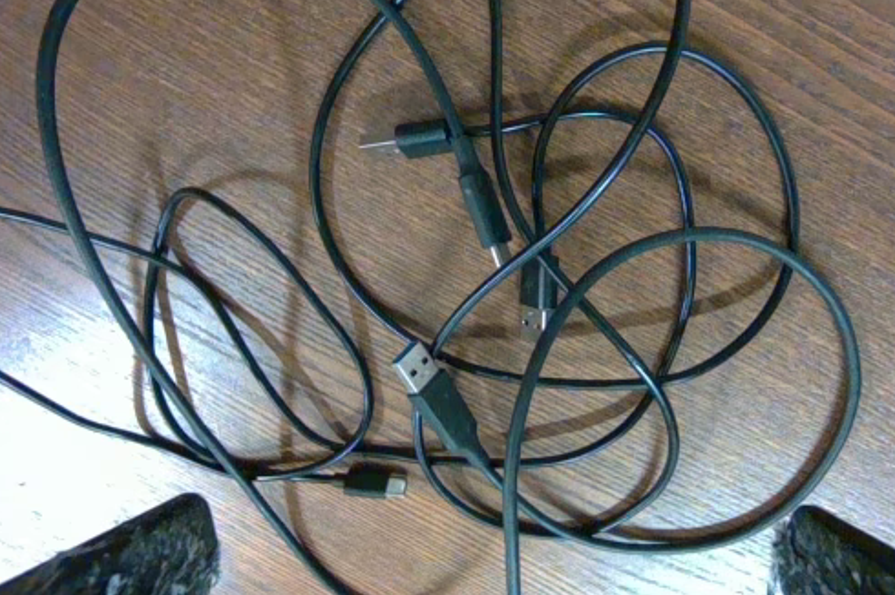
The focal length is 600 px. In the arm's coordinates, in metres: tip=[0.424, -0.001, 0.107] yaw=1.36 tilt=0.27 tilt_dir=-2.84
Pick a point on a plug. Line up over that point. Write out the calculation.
Plug: at (536, 285)
Spot straight below the gripper: (554, 348)
Offset right in the image ≈ -0.006 m
Offset up in the image ≈ 0.022 m
Image right, in the arm's axes = (cos(yaw), sin(yaw)) = (cos(1.36), sin(1.36)) = (0.209, 0.978)
Image up, in the arm's axes = (-sin(yaw), cos(yaw)) = (-0.978, 0.209)
Move = offset right * image right + offset up * image up = -0.006 * (0.209, 0.978) + 0.022 * (-0.978, 0.209) = (-0.023, -0.001) m
Target = tip + move = (0.424, -0.001) + (-0.023, -0.001) = (0.401, -0.002) m
Distance to move = sqrt((-0.023)^2 + (-0.001)^2) = 0.023 m
Lined up before the move (within 0.02 m)? 0.023 >= 0.02, so no
